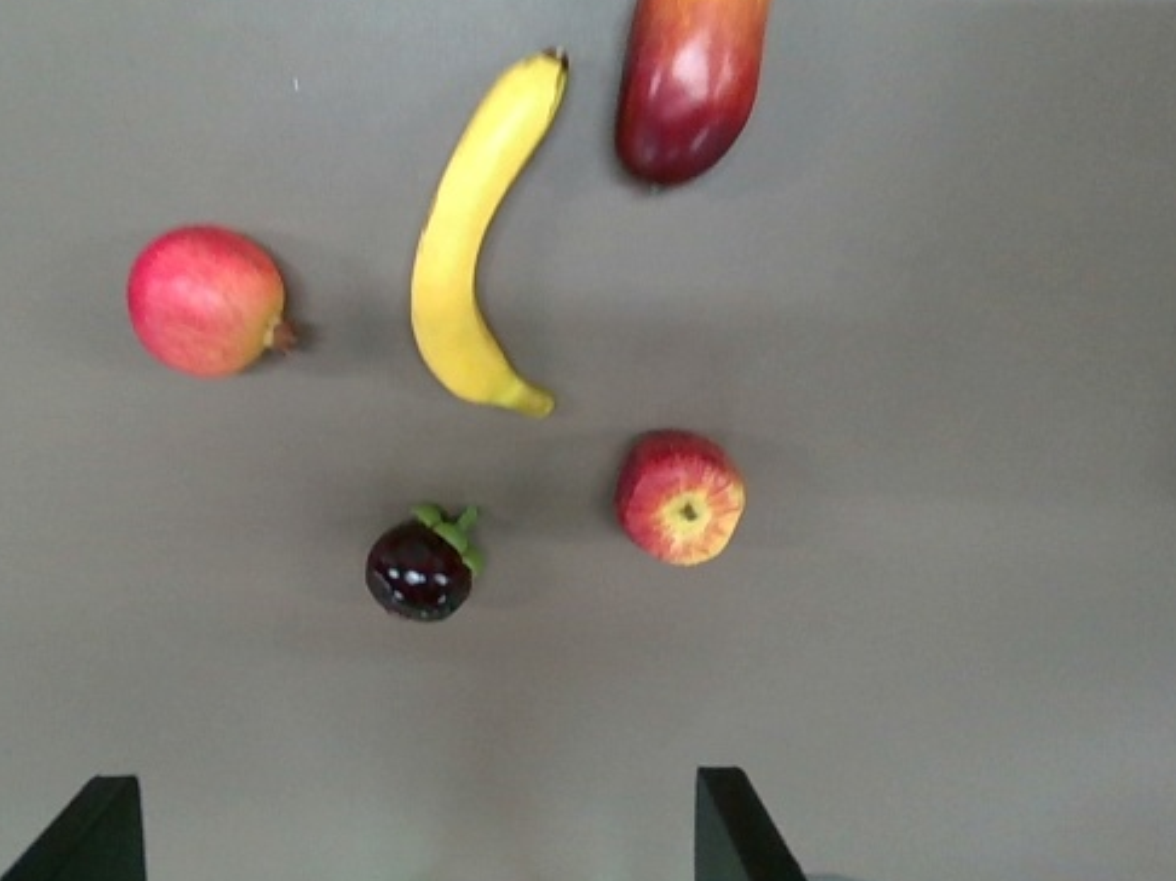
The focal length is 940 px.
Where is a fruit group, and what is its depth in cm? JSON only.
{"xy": [700, 15], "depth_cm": 42.0}
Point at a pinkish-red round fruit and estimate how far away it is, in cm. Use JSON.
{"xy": [204, 289], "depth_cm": 45.9}
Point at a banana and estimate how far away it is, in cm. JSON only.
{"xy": [458, 344], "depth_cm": 49.4}
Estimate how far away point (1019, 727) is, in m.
0.604
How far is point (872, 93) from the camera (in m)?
0.477
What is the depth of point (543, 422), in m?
0.542
